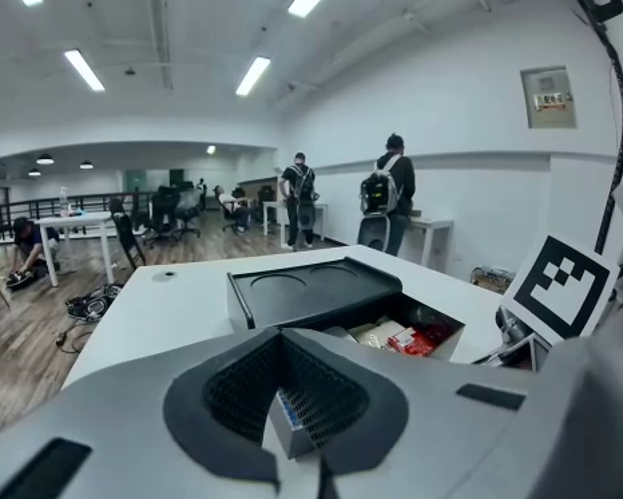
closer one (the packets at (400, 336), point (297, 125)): the packets at (400, 336)
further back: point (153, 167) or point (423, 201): point (153, 167)
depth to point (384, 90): 2.19 m
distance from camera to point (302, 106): 3.56 m
